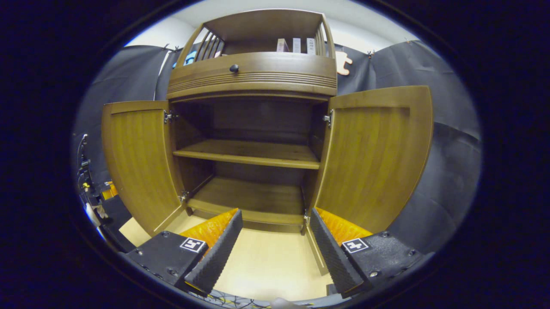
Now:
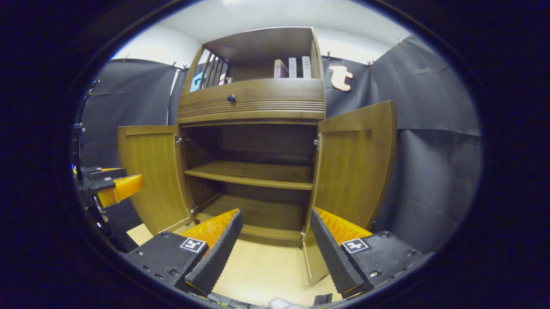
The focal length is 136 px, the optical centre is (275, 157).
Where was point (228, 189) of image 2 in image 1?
[220, 171]
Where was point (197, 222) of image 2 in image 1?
[189, 210]
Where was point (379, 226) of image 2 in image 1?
hidden
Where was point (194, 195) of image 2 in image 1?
[184, 179]
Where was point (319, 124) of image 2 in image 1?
[331, 100]
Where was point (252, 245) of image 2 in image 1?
[250, 232]
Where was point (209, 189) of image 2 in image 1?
[201, 171]
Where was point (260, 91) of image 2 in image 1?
[266, 63]
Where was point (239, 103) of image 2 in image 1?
[243, 73]
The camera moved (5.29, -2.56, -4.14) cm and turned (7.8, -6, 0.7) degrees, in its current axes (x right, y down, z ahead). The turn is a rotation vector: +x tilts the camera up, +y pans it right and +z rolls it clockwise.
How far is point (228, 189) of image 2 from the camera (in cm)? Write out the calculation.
In image 1: (220, 171)
Lens distortion: too large to triangulate
Depth ≈ 82.0 cm
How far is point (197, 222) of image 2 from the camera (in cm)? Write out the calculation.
In image 1: (189, 210)
Lens distortion: too large to triangulate
Depth ≈ 56.2 cm
